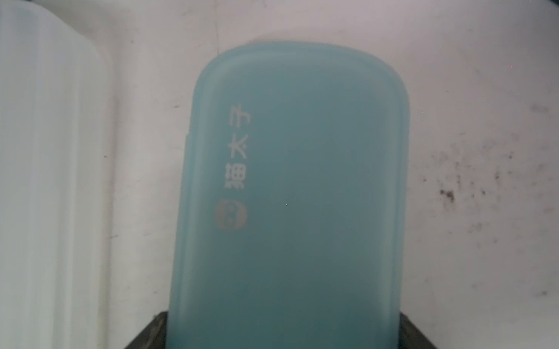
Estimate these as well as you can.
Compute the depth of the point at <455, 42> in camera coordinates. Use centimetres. 9.8 centimetres.
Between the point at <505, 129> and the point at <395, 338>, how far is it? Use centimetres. 8.0 centimetres.
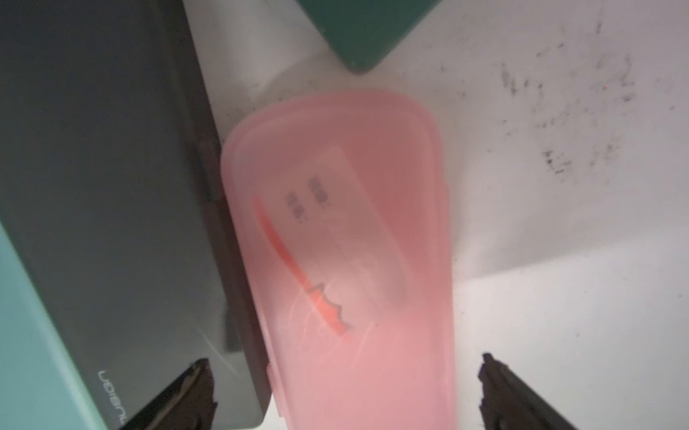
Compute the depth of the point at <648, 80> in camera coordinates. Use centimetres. 9.8 centimetres.
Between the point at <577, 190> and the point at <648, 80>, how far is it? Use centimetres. 3.9 centimetres.
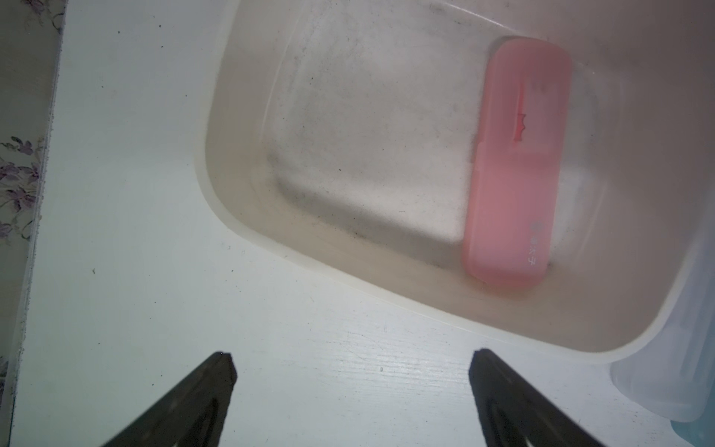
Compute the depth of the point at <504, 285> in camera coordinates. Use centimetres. 24.2 centimetres.
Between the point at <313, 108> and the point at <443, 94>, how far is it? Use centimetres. 12.8 centimetres.
